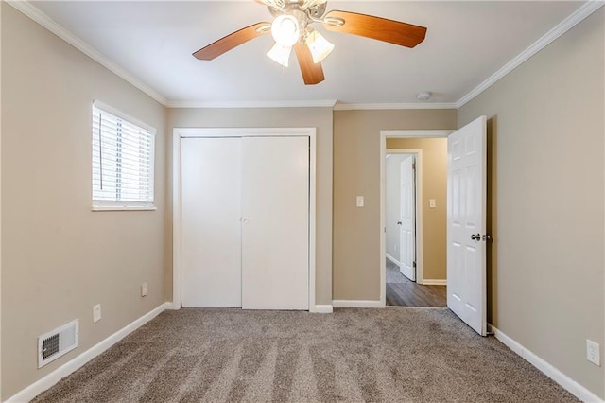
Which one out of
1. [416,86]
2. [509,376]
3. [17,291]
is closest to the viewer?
[17,291]

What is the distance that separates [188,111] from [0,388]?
2.61 meters

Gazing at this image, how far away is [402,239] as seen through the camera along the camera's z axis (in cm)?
505

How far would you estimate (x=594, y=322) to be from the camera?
5.32 feet

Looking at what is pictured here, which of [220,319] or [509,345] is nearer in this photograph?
[509,345]

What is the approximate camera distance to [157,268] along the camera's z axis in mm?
3002

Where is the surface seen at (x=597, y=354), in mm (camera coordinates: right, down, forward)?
(1644, 850, 1600)

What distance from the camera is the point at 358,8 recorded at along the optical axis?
161cm

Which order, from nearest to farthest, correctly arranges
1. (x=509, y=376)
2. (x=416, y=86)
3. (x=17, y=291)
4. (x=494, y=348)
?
(x=17, y=291) → (x=509, y=376) → (x=494, y=348) → (x=416, y=86)

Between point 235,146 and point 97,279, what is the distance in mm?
1764

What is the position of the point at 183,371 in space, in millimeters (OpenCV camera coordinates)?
(-802, 1148, 1944)

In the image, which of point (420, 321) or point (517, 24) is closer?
point (517, 24)

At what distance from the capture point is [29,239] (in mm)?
1660

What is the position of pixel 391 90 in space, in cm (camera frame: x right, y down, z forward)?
(87, -109, 281)

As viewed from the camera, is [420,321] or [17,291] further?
[420,321]

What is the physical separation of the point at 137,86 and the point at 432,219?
407 centimetres

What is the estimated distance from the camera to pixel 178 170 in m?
3.16

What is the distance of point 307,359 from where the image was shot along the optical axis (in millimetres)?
2096

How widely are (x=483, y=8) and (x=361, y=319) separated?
2622mm

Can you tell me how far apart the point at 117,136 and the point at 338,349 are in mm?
2535

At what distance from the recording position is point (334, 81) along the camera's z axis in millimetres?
2600

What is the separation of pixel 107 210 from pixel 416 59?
8.78 feet

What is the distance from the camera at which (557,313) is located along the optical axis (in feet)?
6.10
